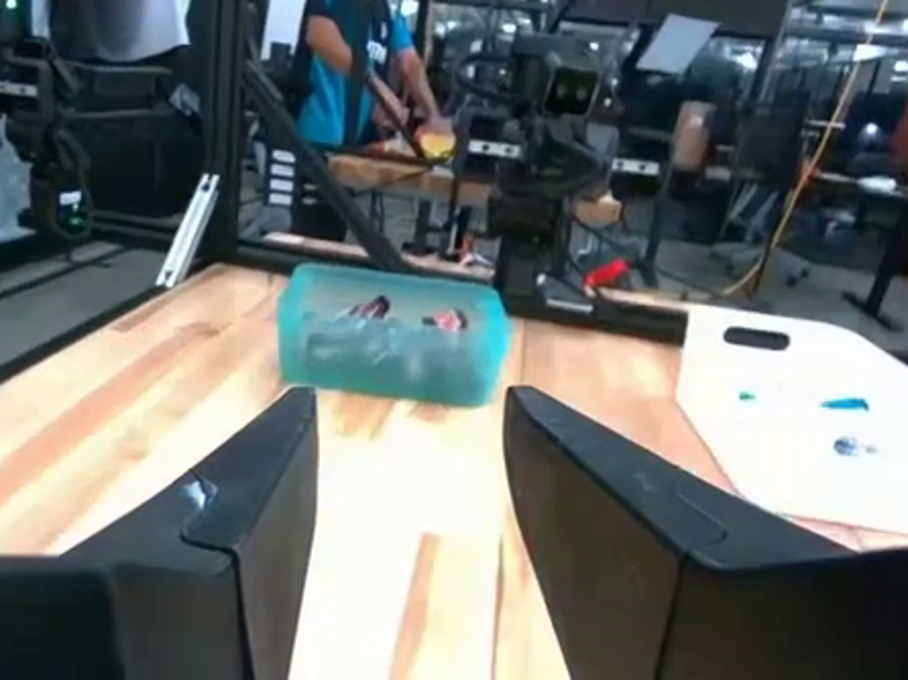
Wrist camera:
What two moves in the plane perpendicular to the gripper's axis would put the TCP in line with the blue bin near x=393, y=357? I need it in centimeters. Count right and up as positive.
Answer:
1.0, -15.7
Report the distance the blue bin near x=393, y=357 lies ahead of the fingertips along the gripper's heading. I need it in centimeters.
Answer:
36.9
